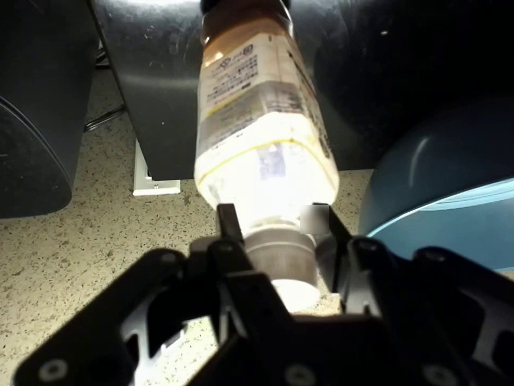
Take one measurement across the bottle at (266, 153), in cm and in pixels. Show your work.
Physical size ~ 6.6 cm
Edges: (193, 175), (327, 136)
Size in the image = sqrt((327 - 193)**2 + (175 - 136)**2) = 140 px
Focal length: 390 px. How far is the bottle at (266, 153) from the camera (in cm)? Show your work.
Depth = focal length * physical size / size in the image = 390 * 6.6 / 140 = 18.4 cm
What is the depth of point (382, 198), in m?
0.355
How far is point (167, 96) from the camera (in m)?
0.367
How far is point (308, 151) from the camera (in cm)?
17.0
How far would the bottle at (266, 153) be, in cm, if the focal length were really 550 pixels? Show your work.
Depth = focal length * physical size / size in the image = 550 * 6.6 / 140 = 25.9 cm
